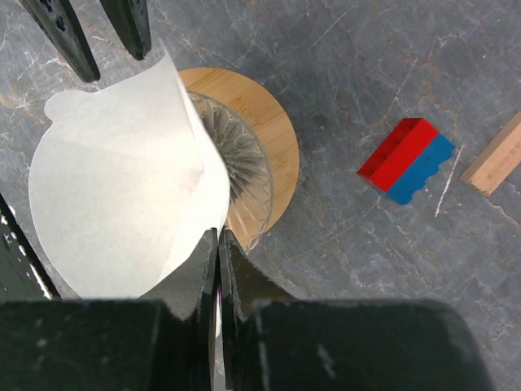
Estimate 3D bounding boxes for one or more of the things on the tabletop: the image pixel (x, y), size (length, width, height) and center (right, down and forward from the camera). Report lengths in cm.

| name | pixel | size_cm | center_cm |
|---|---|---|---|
| red toy brick | [408, 140] | [6.4, 2.5, 3.2] | [11.2, -3.7, 31.6] |

